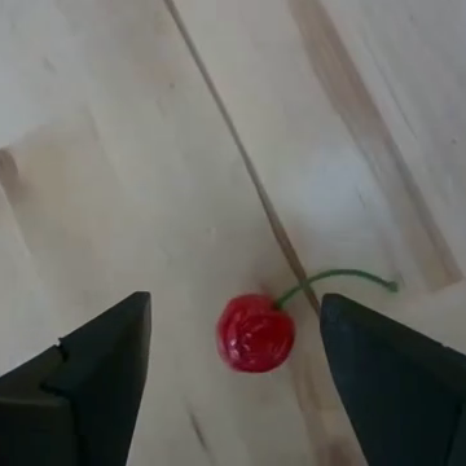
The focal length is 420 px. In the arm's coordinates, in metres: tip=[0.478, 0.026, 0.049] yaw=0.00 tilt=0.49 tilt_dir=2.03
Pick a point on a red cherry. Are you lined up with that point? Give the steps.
Red cherry: at (254, 333)
Spot straight below the gripper: (255, 299)
Offset right in the image ≈ 0.001 m
Offset up in the image ≈ -0.011 m
Image right, in the arm's axes = (cos(yaw), sin(yaw)) = (cos(0.00), sin(0.00)) = (1.000, 0.000)
Image up, in the arm's axes = (-sin(yaw), cos(yaw)) = (0.000, 1.000)
Move = offset right × image right + offset up × image up = 0.001 × (1.000, 0.000) + (-0.011) × (0.000, 1.000) = (0.001, -0.011) m
Target = tip + move = (0.478, 0.026) + (0.001, -0.011) = (0.479, 0.015) m
Length of the move = √(0.001² + (-0.011)²) = 0.011 m
Lined up (within 0.02 m)? 0.011 < 0.02, so yes
